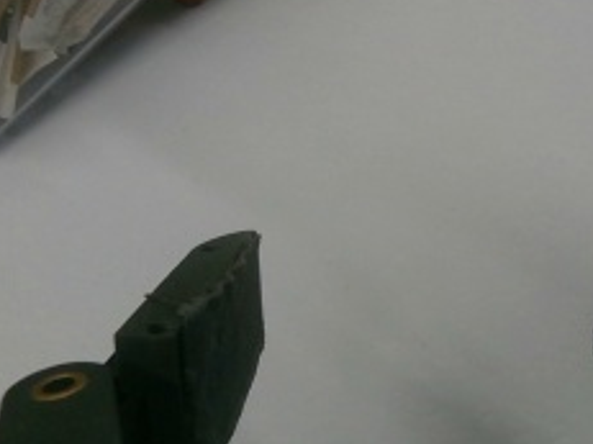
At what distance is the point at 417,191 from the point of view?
0.585 ft

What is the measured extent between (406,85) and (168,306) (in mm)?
160

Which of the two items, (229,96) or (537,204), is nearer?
(537,204)

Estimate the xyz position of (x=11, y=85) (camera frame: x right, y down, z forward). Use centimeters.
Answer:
(-9.8, -4.8, 21.2)

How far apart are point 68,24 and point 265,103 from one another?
0.247 feet

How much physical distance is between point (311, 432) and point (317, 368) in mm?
17

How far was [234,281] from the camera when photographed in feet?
0.277

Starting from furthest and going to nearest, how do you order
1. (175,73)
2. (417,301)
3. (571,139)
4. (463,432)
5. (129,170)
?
(175,73) → (129,170) → (571,139) → (417,301) → (463,432)

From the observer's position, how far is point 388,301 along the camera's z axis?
156 millimetres

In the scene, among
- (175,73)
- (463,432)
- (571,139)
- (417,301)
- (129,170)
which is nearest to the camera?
(463,432)

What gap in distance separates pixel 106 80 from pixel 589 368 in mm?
204

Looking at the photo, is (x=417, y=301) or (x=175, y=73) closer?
(x=417, y=301)

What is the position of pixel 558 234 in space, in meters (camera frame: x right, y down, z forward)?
(0.079, 0.004, 0.160)

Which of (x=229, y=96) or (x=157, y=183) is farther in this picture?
(x=229, y=96)

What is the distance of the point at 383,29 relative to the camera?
23.3cm

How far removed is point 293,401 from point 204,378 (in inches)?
3.00

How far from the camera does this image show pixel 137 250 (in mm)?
181

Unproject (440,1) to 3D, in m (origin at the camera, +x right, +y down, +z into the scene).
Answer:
(0.064, -0.098, 0.241)

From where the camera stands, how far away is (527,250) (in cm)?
15.9

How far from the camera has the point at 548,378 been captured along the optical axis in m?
0.135

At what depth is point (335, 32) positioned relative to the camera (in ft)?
0.775

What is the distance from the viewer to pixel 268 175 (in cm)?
19.2
